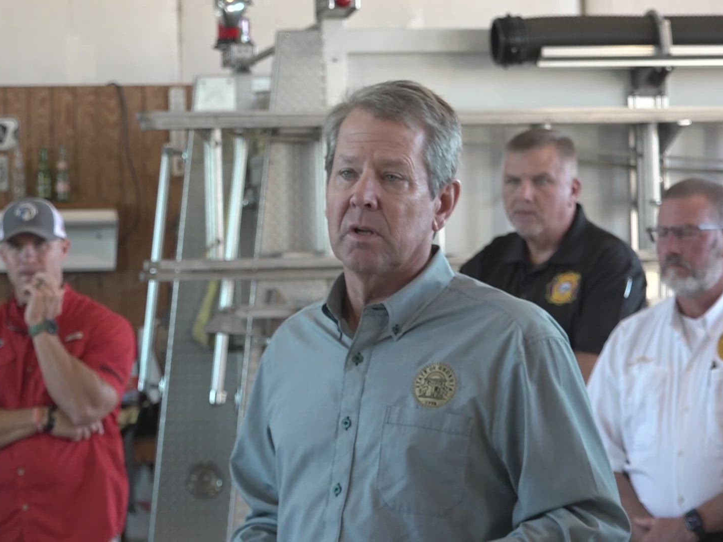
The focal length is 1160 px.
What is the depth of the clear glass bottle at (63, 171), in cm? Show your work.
Edge pixels: (62, 147), (62, 201)
Real span ≈ 35.8 cm
Span in the image = 201 - 147 = 54 px
Depth = focal length · real span / span in the image = 1160 · 35.8 / 54 = 769.0 cm
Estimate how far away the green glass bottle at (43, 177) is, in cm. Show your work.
Edge pixels: (44, 148), (44, 198)
Real span ≈ 33.4 cm
Span in the image = 198 - 148 = 50 px
Depth = focal length · real span / span in the image = 1160 · 33.4 / 50 = 774.9 cm
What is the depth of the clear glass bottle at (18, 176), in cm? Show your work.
Edge pixels: (17, 146), (18, 199)
Real span ≈ 35.1 cm
Span in the image = √((18 - 17)² + (199 - 146)²) = 53 px
Depth = focal length · real span / span in the image = 1160 · 35.1 / 53 = 768.2 cm
